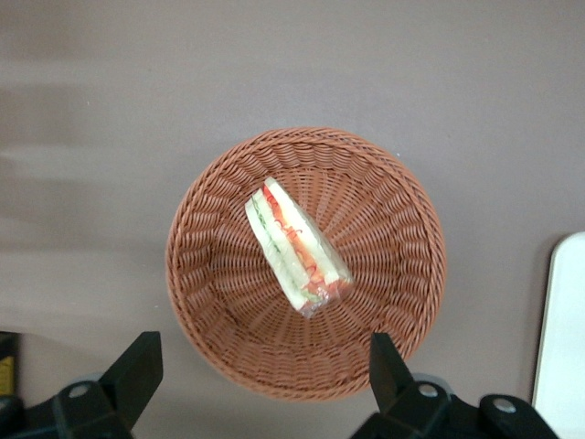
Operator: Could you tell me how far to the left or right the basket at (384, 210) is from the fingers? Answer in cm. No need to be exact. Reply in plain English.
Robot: Roughly 12 centimeters to the right for the basket at (384, 210).
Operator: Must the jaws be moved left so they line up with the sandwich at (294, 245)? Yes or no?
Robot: no
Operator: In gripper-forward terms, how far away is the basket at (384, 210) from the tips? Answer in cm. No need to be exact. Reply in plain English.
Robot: It's 25 centimeters.
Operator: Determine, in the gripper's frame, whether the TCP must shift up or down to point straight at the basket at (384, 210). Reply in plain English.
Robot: To aim directly at the basket at (384, 210), the end effector must shift, in its own frame, up.
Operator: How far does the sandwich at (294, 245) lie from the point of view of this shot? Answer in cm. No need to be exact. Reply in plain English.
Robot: Roughly 32 centimeters from the viewpoint.
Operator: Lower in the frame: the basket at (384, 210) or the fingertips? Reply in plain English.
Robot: In the frame, the fingertips appear lower than the basket at (384, 210).
